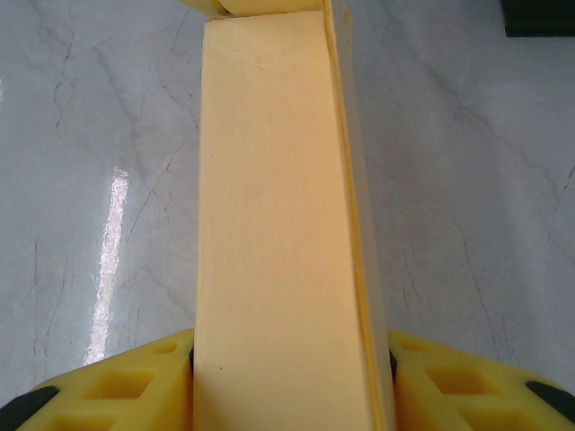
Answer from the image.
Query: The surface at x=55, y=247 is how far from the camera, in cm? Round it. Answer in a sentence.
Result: The camera is separated from the surface at x=55, y=247 by 19 cm.
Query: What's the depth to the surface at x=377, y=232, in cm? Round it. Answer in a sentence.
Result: From the lens, the surface at x=377, y=232 is about 18 cm away.
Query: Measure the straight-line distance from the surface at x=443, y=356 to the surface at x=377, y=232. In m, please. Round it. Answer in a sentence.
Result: The straight-line distance between the surface at x=443, y=356 and the surface at x=377, y=232 is 0.11 m.
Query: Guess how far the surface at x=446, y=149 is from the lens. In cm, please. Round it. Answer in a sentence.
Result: Relative to the camera, the surface at x=446, y=149 sits at a depth of 20 cm.
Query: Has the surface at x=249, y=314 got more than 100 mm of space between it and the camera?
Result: no
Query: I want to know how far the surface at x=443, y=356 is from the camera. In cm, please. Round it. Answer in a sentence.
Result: In this image, the depth of the surface at x=443, y=356 is roughly 7 cm.
